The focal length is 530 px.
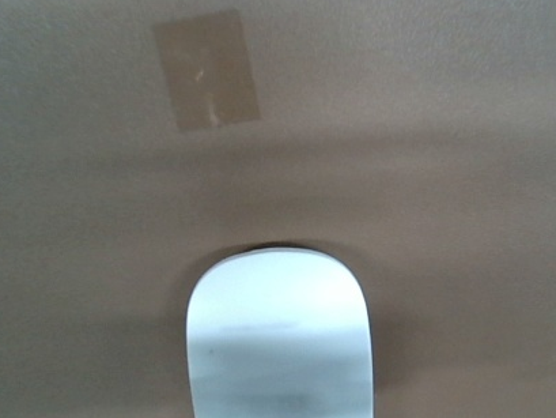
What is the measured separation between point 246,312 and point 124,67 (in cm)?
8.0

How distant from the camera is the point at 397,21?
146mm

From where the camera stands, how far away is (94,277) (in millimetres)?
172

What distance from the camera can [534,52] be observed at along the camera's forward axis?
0.488 feet

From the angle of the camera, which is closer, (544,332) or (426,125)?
(426,125)

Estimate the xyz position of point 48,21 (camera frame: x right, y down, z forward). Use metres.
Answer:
(-0.061, -0.049, 0.146)

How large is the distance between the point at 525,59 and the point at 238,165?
0.291 feet

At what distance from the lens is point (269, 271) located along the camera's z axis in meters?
0.163

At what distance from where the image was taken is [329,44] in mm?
148

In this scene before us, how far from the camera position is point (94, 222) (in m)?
0.166

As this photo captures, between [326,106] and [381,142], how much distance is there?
20 millimetres

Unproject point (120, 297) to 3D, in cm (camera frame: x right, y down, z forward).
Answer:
(-5.1, 2.9, 17.5)

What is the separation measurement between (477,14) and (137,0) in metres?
0.092

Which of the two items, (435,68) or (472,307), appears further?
(472,307)

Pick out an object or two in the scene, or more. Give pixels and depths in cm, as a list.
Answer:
- mouse [282, 379]: 17.1 cm

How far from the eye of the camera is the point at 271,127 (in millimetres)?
156

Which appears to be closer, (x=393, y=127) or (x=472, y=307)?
(x=393, y=127)

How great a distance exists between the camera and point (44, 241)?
167 millimetres
